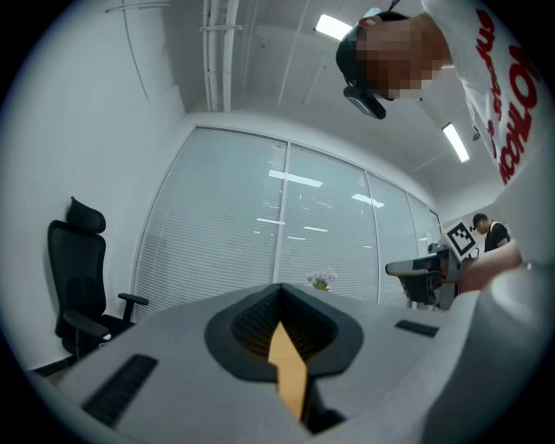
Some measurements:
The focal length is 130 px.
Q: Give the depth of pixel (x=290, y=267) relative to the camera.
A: roughly 92.7 centimetres
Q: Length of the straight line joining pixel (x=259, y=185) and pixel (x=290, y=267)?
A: roughly 70.1 centimetres
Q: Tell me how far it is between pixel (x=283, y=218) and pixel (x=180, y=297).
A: roughly 94.7 centimetres
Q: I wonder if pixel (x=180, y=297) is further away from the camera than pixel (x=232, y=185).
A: no
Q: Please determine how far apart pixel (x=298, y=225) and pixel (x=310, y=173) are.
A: roughly 56.1 centimetres
